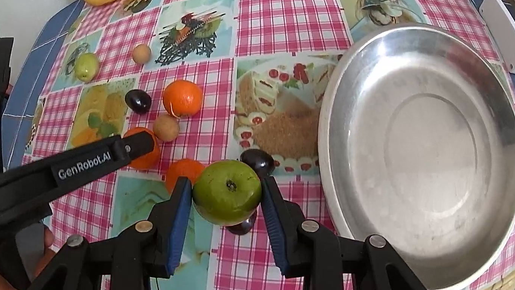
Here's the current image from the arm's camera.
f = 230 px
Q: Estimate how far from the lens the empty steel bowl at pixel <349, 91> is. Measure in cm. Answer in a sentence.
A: The empty steel bowl at pixel <349, 91> has a depth from the camera of 16.2 cm.
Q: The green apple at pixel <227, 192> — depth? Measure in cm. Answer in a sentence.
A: The green apple at pixel <227, 192> sits 10.2 cm from the camera.
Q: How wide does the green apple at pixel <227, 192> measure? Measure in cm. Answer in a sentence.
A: The physical width of the green apple at pixel <227, 192> comes out to 3.3 cm.
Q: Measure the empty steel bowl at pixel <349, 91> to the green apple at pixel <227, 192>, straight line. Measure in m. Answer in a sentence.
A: The Euclidean distance from the empty steel bowl at pixel <349, 91> to the green apple at pixel <227, 192> measures 0.128 m.
